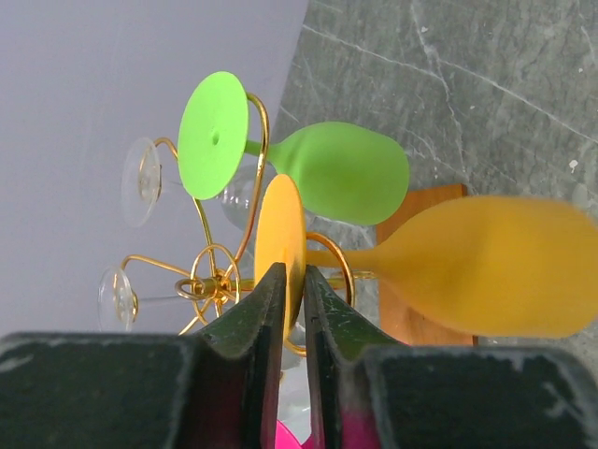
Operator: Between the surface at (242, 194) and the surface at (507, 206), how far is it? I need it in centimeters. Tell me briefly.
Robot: The real-world distance between the surface at (507, 206) and the surface at (242, 194) is approximately 23.6 cm.
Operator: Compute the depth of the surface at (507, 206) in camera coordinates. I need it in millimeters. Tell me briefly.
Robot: From the lens, the surface at (507, 206) is about 157 mm away.
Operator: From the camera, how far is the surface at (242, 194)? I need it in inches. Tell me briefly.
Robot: Looking through the camera, the surface at (242, 194) is about 13.6 in away.
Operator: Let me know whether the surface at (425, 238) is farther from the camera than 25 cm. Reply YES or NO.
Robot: NO
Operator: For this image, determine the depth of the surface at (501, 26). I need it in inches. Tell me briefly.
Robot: The surface at (501, 26) has a depth from the camera of 17.1 in.
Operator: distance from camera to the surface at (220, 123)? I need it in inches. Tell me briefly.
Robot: The surface at (220, 123) sits 8.5 in from the camera.
